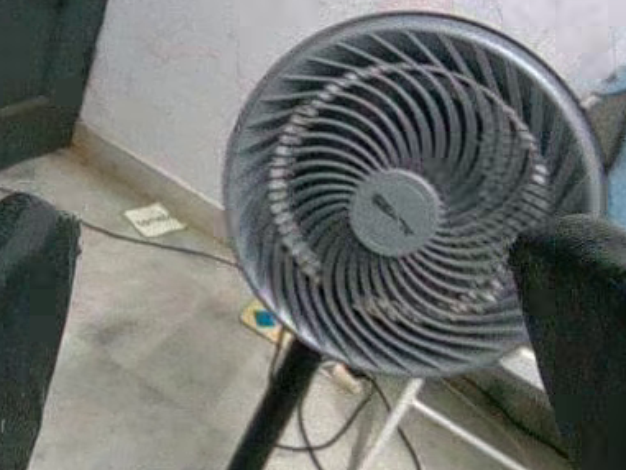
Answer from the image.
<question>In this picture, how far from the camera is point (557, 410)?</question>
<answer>Looks like 0.099 meters.</answer>
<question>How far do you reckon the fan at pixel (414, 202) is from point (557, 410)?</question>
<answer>0.367 meters or so.</answer>
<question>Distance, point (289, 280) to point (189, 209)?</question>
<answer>Best guess: 1.019 meters.</answer>
